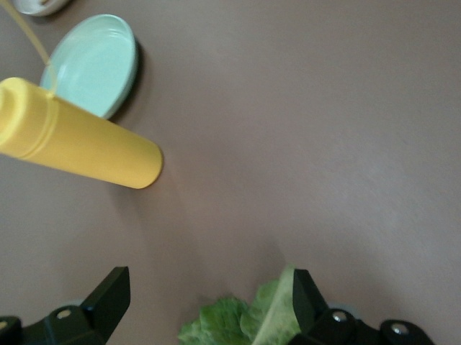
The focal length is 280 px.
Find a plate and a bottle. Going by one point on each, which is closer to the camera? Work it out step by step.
Plate: pixel (95, 59), depth ≈ 44.0 cm
Bottle: pixel (45, 131), depth ≈ 21.4 cm
Depths: 21.4 < 44.0
Answer: bottle
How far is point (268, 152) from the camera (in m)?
0.292
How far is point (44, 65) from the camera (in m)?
0.521
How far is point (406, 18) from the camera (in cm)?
26.5
